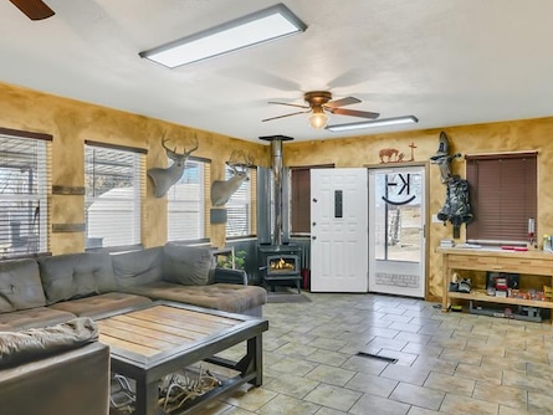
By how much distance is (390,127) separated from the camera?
606cm

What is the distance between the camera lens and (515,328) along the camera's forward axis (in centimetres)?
483

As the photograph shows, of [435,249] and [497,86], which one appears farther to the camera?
[435,249]

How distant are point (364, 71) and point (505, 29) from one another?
43.0 inches

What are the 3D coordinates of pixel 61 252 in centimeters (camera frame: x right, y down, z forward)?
(-231, 49, 422)

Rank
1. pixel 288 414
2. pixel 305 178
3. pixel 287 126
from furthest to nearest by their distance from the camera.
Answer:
pixel 305 178 → pixel 287 126 → pixel 288 414

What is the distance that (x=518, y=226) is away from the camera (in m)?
5.65

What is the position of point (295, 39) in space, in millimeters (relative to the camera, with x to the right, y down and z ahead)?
(125, -1170, 2879)

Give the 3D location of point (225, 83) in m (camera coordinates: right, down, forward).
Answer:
(-0.49, -1.17, 3.87)

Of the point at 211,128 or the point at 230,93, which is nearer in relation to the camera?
the point at 230,93

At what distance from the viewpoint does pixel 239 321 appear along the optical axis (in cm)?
317

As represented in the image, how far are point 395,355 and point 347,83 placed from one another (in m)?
2.63

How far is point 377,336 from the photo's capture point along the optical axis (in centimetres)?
445

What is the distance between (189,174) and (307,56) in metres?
3.27

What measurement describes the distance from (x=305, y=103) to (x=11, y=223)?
10.7ft

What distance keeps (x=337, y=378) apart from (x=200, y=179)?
3.79m

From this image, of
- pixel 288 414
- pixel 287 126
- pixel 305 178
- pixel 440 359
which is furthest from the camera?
pixel 305 178

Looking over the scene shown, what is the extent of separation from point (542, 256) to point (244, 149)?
14.8ft

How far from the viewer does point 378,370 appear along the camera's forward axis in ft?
11.4

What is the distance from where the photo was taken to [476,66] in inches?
138

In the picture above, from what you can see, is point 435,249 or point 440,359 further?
point 435,249

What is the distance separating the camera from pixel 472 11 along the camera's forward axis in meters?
2.53

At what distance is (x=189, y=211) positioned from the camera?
599cm
